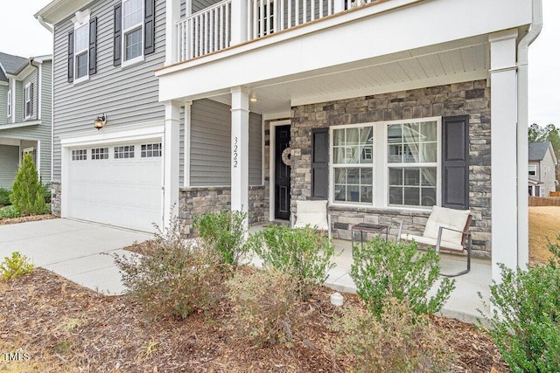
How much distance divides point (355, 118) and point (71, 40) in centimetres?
850

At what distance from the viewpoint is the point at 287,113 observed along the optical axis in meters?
7.47

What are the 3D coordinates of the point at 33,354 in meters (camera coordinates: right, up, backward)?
(-1.98, -1.35, -2.44)

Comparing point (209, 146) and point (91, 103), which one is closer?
point (209, 146)

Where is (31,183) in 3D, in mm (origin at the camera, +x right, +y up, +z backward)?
(-7642, 108, -9320)

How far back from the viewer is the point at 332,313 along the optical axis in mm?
2979

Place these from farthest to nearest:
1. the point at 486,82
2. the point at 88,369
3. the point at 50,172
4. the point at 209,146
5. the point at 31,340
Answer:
1. the point at 50,172
2. the point at 209,146
3. the point at 486,82
4. the point at 31,340
5. the point at 88,369

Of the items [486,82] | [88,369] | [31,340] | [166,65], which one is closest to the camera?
[88,369]

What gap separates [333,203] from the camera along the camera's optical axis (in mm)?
6047

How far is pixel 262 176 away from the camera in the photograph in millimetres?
7770

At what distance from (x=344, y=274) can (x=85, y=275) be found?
3517 mm

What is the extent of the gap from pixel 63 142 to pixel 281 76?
8.08m

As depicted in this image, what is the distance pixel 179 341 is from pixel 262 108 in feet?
18.5

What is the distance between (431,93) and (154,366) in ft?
17.3

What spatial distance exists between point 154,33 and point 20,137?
26.5 feet

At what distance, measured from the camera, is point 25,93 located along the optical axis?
13445 millimetres

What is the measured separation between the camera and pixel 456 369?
6.99 feet

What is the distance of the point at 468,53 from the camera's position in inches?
152

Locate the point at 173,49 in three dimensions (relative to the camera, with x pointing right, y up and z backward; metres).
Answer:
(-1.97, 2.54, -5.60)

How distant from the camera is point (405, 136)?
5348 millimetres

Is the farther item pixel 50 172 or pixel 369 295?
pixel 50 172

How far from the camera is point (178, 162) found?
568 centimetres

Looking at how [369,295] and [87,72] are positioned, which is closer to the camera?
[369,295]
